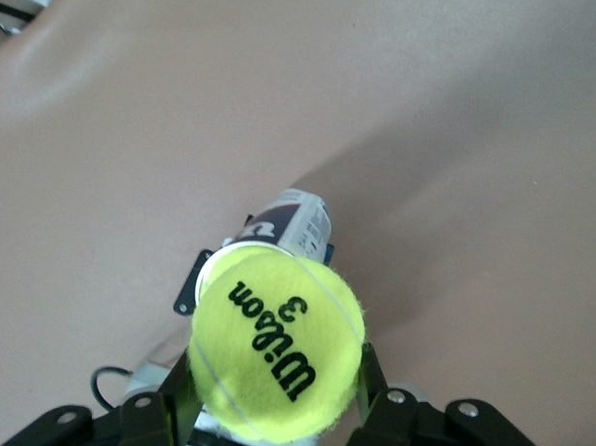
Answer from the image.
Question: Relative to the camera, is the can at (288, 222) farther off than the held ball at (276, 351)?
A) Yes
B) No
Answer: A

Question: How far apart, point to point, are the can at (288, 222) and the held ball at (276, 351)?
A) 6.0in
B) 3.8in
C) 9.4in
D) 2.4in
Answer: A

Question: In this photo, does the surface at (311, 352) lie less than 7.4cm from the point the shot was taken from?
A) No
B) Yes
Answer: A

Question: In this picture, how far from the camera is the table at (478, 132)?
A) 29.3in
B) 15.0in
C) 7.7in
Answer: B

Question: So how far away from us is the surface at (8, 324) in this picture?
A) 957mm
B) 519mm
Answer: B

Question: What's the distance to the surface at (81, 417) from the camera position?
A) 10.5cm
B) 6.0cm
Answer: A

